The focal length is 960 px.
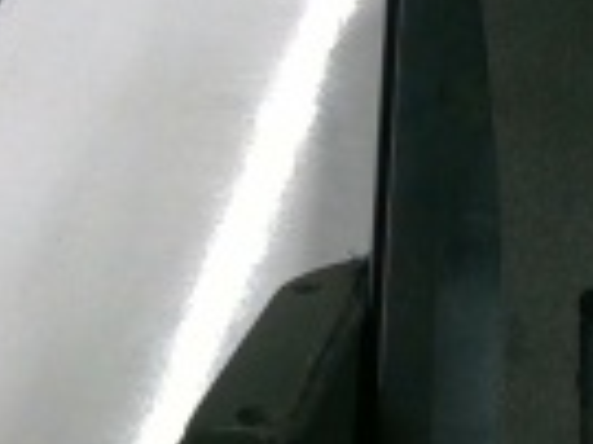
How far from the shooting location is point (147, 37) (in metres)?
0.139

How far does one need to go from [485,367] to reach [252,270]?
0.170 ft

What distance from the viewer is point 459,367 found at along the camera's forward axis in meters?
0.077

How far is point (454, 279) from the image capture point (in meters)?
0.080

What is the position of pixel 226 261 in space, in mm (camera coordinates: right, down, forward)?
(-8, 5, 125)

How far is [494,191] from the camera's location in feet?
0.266

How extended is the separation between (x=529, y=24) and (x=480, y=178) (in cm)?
1.5

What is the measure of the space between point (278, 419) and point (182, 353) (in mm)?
57

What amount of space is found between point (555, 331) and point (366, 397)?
0.055ft

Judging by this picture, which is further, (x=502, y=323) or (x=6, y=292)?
(x=6, y=292)

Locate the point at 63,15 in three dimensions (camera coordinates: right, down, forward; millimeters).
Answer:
(-30, -28, 143)

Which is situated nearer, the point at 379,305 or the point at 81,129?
the point at 379,305

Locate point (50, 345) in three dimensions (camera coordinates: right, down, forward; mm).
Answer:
(-29, 15, 127)

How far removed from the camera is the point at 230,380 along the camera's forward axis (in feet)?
0.246

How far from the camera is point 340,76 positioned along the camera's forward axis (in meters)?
0.130

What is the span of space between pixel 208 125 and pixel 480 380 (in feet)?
0.218

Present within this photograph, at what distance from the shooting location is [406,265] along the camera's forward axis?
8.1 centimetres

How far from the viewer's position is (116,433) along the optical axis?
0.400 feet

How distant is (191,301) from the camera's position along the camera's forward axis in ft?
0.410

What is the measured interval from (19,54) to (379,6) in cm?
4.9
